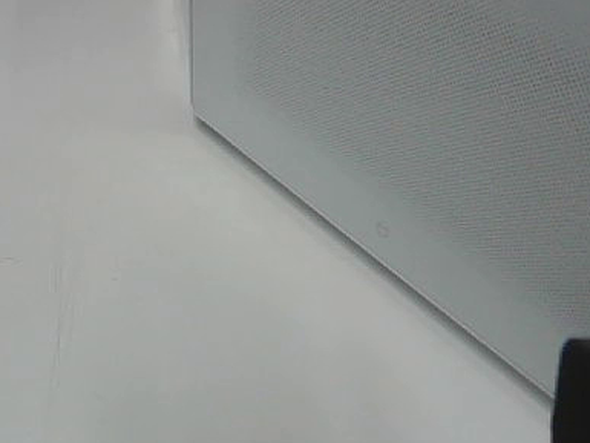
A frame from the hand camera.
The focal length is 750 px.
- Estimate depth: the spot at pixel (501, 244). (Unit: m) Format: JSON
- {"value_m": 0.377}
- how far away is the spot at pixel (32, 195) from the camera in this shot
(Unit: m) Format: JSON
- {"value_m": 0.489}
- Report the depth value at the spot at pixel (20, 315). (Unit: m) Format: JSON
- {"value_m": 0.426}
